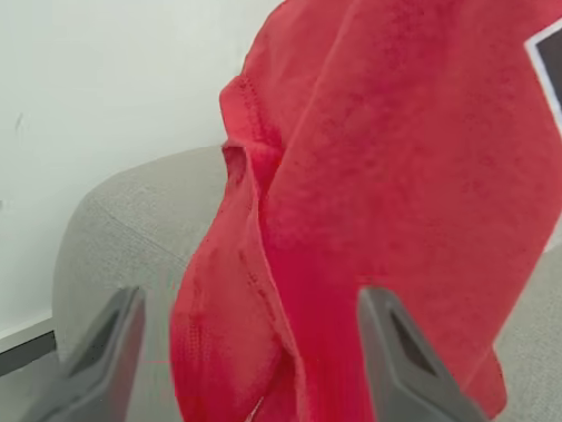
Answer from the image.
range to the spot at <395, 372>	0.092 m
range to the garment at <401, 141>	0.188 m
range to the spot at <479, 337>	0.179 m
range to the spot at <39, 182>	0.650 m
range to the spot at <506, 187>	0.176 m
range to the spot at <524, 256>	0.175 m
